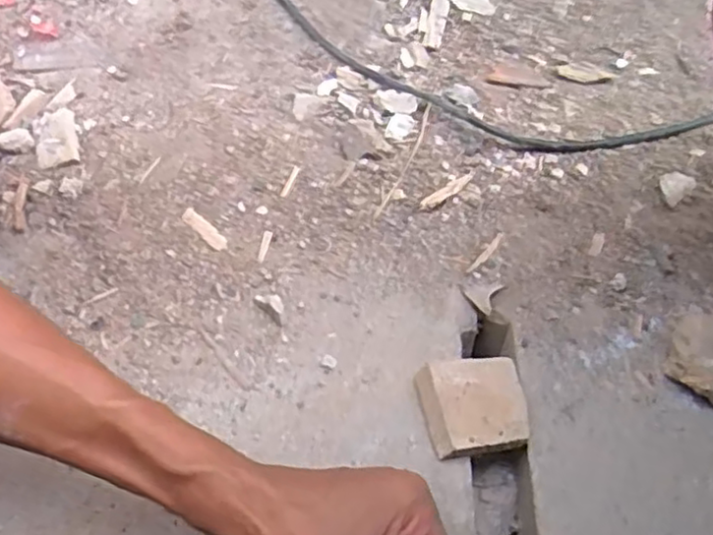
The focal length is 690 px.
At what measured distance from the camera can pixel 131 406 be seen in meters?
0.299

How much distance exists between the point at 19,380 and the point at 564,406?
31.0 cm

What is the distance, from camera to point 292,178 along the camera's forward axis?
535 mm

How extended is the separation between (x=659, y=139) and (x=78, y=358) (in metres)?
0.451

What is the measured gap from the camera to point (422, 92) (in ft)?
1.842

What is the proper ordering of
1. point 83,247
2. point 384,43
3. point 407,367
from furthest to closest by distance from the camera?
point 384,43
point 83,247
point 407,367

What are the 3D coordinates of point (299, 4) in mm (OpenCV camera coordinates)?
(-49, -228, 598)

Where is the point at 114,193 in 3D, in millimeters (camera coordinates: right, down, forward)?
(-184, -57, 526)

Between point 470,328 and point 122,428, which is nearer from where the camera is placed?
point 122,428

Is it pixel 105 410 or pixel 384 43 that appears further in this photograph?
pixel 384 43

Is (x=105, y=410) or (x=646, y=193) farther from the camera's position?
(x=646, y=193)

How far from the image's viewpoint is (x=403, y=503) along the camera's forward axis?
317 mm

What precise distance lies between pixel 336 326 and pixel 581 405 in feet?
0.544

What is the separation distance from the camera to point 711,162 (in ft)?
1.726

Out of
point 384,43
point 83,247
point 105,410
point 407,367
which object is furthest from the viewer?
point 384,43

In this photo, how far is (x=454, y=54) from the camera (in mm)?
583

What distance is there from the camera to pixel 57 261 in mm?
497

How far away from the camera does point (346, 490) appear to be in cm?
31.4

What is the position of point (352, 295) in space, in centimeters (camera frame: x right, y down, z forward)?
(-0.3, 2.0, 48.1)

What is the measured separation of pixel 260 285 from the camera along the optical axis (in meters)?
0.486

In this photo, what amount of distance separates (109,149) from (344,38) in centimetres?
21.6

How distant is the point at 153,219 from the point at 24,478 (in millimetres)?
196

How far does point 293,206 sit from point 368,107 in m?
0.108
